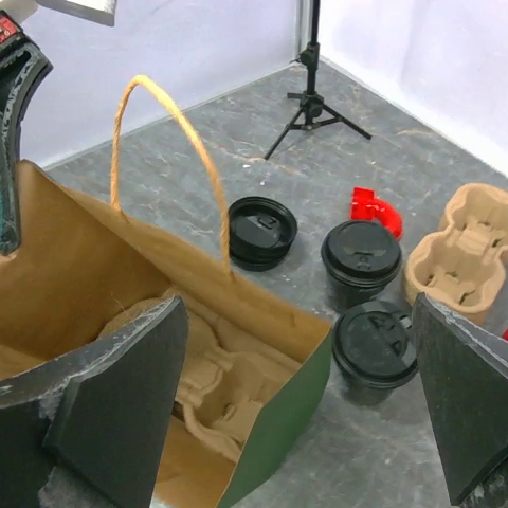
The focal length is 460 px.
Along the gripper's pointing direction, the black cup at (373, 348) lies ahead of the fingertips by 4.7 inches.
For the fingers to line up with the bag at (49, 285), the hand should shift 6.9 inches left.
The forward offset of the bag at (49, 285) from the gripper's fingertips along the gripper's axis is 4.0 inches.
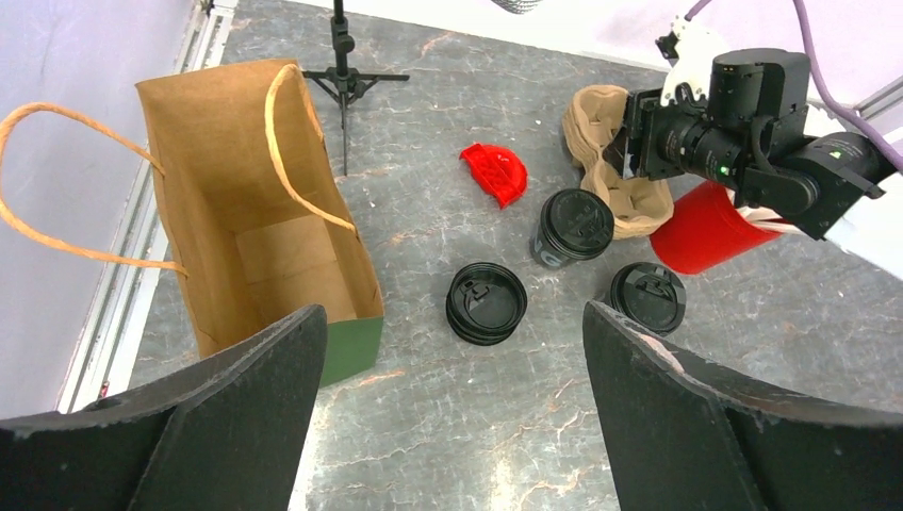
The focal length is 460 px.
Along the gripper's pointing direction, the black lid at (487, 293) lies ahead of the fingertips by 9.4 inches.
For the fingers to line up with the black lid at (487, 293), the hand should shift 1.5 inches right.
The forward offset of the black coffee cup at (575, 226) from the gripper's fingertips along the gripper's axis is 11.3 inches.
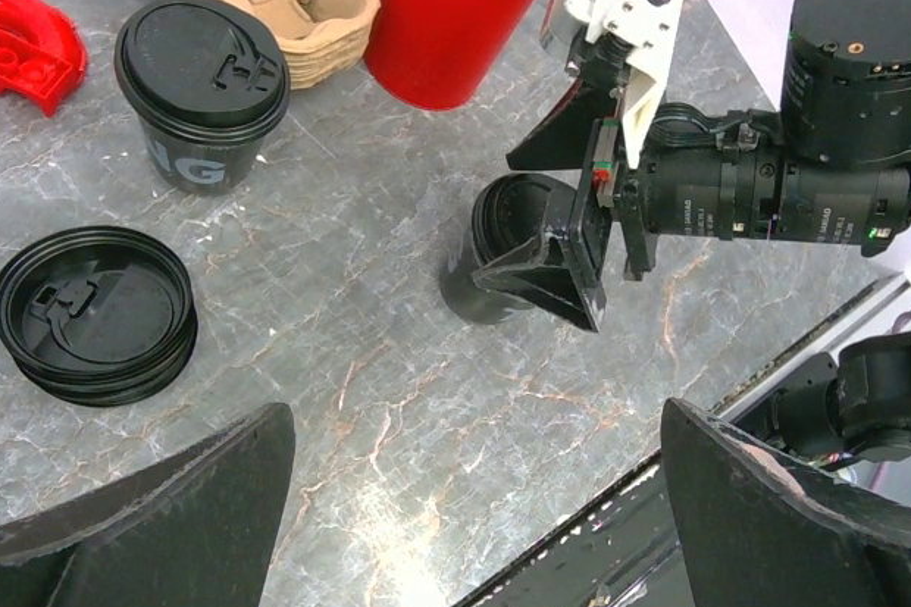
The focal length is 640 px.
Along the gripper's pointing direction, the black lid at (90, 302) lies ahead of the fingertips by 6.0 inches.
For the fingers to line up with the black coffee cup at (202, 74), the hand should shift 5.8 inches left.
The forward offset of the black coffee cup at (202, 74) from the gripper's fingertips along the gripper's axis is 9.6 inches.
